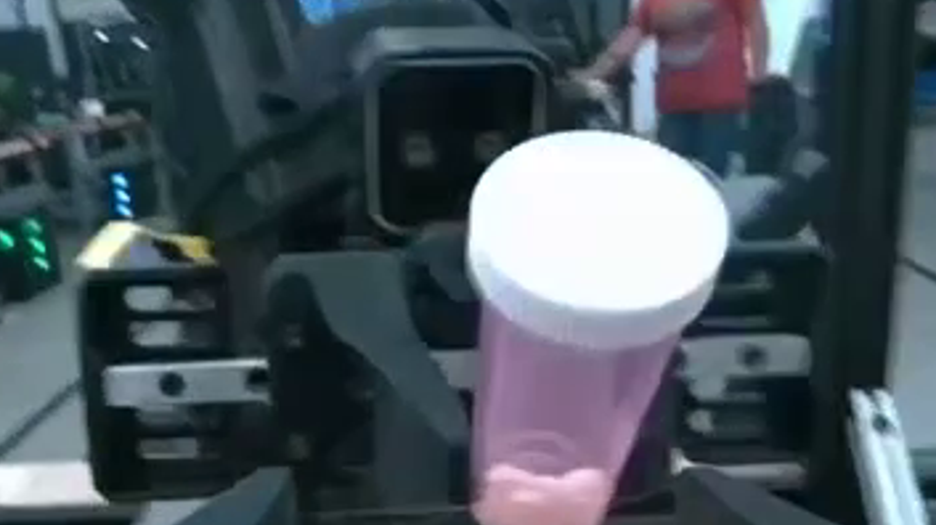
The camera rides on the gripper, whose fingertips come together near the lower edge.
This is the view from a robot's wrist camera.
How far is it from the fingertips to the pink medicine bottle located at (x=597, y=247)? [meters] 0.039 m
